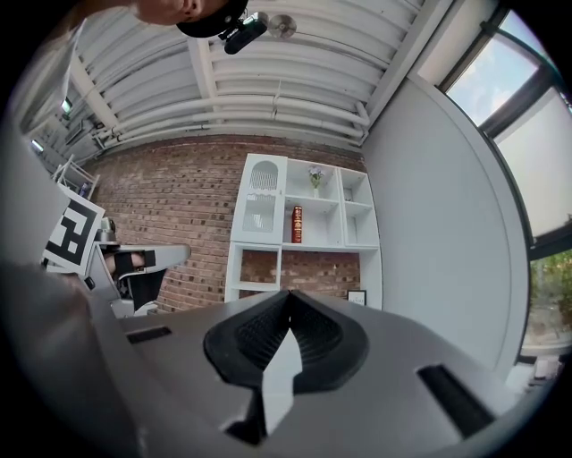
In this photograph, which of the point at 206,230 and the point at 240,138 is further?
the point at 240,138

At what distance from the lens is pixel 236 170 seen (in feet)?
4.003

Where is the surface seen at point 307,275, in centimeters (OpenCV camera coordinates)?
(15.2, 38.5, 103.7)

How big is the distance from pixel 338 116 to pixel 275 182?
37.97 inches

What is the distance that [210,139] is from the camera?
1305 mm

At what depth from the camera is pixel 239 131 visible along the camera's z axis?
134.7 cm

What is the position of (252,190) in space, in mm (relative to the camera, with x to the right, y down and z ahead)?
(-225, -234, 829)

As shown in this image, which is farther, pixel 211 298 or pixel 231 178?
pixel 231 178

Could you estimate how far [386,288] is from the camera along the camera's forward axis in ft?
3.295

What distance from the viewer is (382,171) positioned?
45.03 inches

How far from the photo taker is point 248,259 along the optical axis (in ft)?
3.320

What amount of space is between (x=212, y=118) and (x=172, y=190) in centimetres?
86.3

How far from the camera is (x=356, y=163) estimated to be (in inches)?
57.15

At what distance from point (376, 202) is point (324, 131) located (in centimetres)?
96.1

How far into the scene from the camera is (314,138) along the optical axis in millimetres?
1433

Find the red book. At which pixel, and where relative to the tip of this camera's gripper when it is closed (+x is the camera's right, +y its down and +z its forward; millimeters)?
[296, 224], offset (63, -65, 785)

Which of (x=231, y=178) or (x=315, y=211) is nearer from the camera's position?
(x=315, y=211)

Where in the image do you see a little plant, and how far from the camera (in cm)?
(314, 175), 95.6 cm

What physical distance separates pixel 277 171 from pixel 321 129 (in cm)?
91.3
